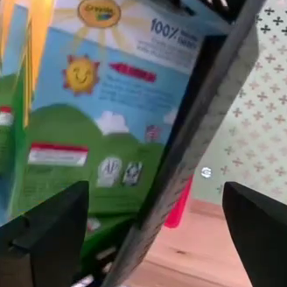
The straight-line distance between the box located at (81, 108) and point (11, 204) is 1.9 inches.
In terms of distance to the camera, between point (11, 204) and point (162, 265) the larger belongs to point (162, 265).
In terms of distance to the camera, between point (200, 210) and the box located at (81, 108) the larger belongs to point (200, 210).
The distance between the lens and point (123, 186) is 5.0 inches.
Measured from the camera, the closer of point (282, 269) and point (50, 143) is point (282, 269).
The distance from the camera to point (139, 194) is 5.2 inches.
